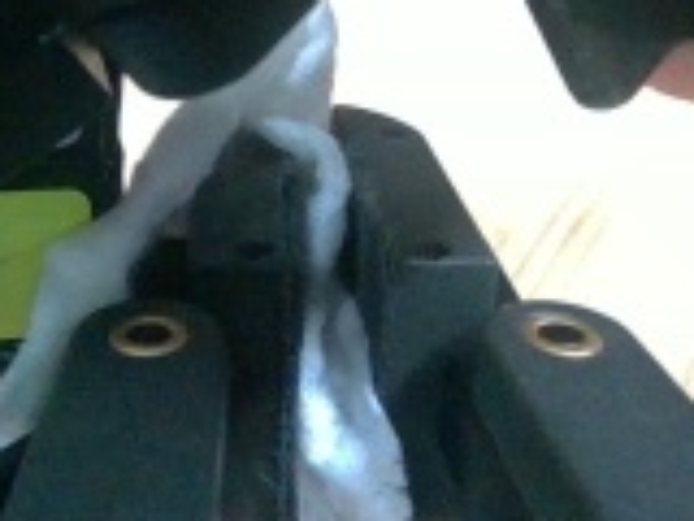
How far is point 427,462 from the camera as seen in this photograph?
0.098 m

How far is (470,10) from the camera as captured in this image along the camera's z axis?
248 millimetres

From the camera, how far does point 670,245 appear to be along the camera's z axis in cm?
21.0

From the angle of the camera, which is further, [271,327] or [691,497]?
[271,327]

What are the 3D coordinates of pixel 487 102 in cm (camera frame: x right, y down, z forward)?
(3.3, -3.8, 22.8)

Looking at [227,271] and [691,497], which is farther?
[227,271]

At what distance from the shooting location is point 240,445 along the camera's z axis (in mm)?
95

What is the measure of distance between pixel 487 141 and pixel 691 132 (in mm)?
50

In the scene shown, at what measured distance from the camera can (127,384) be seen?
0.076 metres

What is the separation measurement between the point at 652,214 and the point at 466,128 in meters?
0.044

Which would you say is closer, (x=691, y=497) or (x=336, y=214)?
(x=691, y=497)

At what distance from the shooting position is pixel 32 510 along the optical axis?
6.3 cm

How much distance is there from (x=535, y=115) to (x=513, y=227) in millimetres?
36

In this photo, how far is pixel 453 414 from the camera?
0.095 metres

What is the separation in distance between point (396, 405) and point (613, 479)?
2.8cm

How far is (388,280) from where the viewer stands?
0.092 m

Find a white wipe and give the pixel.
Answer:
(284,84)

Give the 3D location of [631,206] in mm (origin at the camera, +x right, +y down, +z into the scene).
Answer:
(61, -12, 215)
